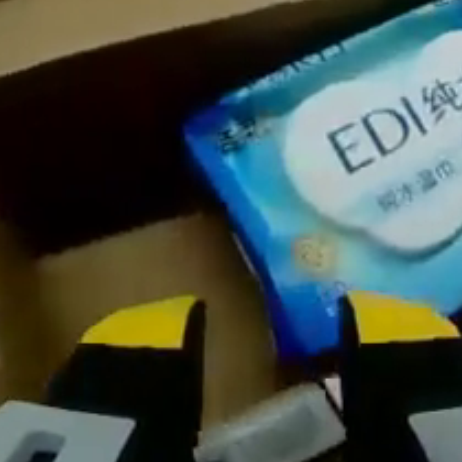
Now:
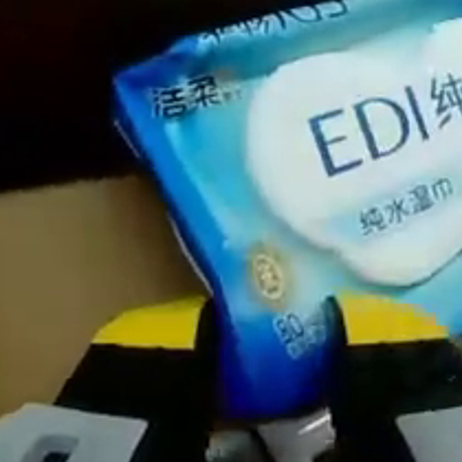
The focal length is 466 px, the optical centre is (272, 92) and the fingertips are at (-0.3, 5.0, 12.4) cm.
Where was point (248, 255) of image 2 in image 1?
[292, 242]
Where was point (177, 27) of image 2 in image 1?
[225, 82]
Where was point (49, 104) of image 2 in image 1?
[142, 158]
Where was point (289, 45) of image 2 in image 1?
[308, 82]
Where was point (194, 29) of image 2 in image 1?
[235, 83]
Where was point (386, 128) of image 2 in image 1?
[389, 131]
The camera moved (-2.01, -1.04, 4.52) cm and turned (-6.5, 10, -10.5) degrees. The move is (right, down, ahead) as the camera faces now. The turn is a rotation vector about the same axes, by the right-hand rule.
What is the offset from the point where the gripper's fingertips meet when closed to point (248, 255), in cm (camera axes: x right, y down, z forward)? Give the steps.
In image 1: (292, 242)
Lens distortion: small
With the camera's turn undone = (292, 242) rotated by (6.5, -10, 10.5) degrees = (189, 181)
Parallax in y = 181 − 255 = -74 px
Pixels from centre = 181 − 92 = 89 px
Depth = (focal length × move down − pixels from centre × move ahead) ÷ parallax = (466 × (-1.04) − 89 × 4.52) ÷ (-74) = (-484.64 − 402.28) ÷ (-74) = -886.92 ÷ (-74) = 12.0 cm
Right of the camera ≈ -0.7 cm
Down from the camera ≈ 4.4 cm
From the fingertips = (right, down, depth) − fingertips = (-0.7, 4.4, 12.0) − (-0.3, 5.0, 12.4) = (-0.4, -0.6, -0.4) cm
Would the fingertips close on that exact spot? yes
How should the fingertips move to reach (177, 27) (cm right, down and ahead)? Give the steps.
In image 1: (225, 82)
Lens distortion: small
With the camera's turn undone = (225, 82) rotated by (6.5, -10, 10.5) degrees = (148, 11)
Parallax in x = 148 − 177 = -29 px
Pixels from centre = 148 − 272 = -124 px
Depth = (focal length × move right − pixels from centre × move ahead) ÷ parallax = (466 × (-2.01) − (-124) × 4.52) ÷ (-29) = (-936.66 − (-560.48)) ÷ (-29) = -376.18 ÷ (-29) = 13.0 cm
Right of the camera = (x − centre x) × depth ÷ focal length = (177 − 272) × 13.0 ÷ 466 = -2.7 cm
Down from the camera = (y − centre y) × depth ÷ focal length = (27 − 92) × 13.0 ÷ 466 = -1.8 cm
From the fingertips = (right, down, depth) − fingertips = (-2.7, -1.8, 13.0) − (-0.3, 5.0, 12.4) = (-2.4, -6.8, 0.6) cm
Would the fingertips close on that exact spot? no
